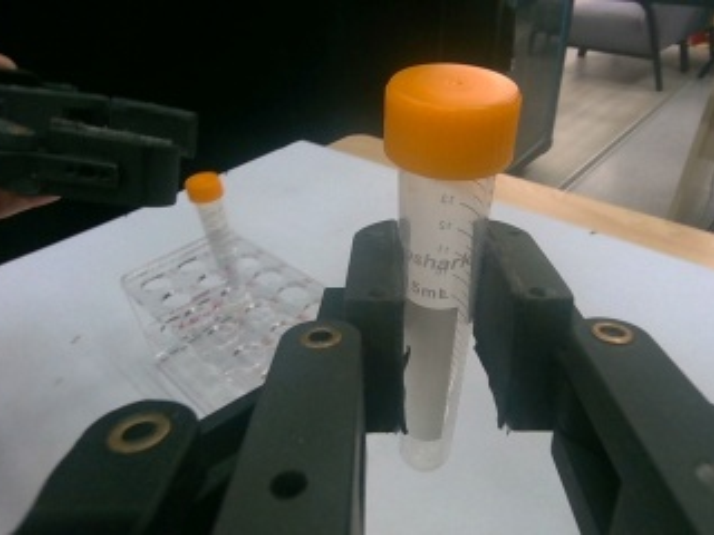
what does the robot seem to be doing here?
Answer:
It seems to be handling orange-capped tubes around a clear rack.
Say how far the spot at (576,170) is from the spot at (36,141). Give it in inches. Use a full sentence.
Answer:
The distance of the spot at (576,170) from the spot at (36,141) is about 88.9 inches.
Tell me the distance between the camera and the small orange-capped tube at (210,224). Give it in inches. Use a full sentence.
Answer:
Measured from the camera, the small orange-capped tube at (210,224) is 12.3 inches away.
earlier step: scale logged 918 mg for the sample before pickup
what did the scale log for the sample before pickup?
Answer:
The scale logged 918 mg.
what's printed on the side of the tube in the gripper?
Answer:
graduation marks, numbers and lettering
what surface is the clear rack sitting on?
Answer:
It's sitting on a white tabletop.
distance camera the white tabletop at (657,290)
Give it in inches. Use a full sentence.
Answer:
Relative to the camera, the white tabletop at (657,290) sits at a depth of 14.4 inches.
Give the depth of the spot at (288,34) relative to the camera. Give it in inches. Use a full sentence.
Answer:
The spot at (288,34) lies at roughly 43.4 inches from the camera.
